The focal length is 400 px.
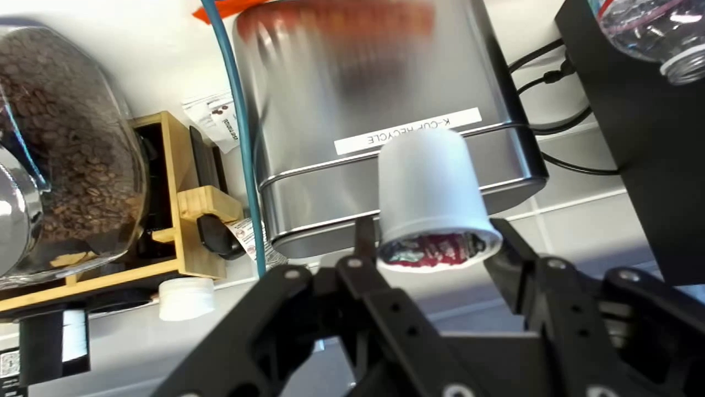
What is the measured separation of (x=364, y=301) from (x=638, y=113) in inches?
15.79

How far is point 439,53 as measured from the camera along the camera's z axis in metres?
0.339

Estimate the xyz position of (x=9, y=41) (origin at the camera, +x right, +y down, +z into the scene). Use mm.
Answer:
(-281, -129, 329)

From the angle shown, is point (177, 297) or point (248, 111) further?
point (177, 297)

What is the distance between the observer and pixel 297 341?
0.384 feet

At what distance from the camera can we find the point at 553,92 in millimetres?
571

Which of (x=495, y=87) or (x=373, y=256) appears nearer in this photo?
(x=373, y=256)

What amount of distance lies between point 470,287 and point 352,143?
0.314 metres

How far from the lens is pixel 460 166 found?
153mm

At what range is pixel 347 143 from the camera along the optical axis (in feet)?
1.051

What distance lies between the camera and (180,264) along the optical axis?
42.9 centimetres

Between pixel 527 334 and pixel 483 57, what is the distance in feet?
0.962

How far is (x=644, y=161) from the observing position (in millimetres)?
392

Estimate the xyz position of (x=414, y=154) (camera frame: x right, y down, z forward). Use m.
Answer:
(0.023, -0.018, 0.156)

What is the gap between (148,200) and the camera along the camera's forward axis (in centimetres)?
45.0

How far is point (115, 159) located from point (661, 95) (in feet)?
1.650

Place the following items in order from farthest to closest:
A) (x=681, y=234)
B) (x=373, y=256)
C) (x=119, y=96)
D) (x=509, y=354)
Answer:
(x=119, y=96) → (x=681, y=234) → (x=373, y=256) → (x=509, y=354)

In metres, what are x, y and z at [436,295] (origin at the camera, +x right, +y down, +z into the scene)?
(0.109, 0.127, 0.541)

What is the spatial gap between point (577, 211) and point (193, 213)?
497mm

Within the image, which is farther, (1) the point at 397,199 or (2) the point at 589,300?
(1) the point at 397,199

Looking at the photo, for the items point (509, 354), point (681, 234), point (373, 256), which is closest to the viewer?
point (509, 354)

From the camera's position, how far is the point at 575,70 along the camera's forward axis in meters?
0.517

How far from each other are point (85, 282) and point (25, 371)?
12.5 centimetres
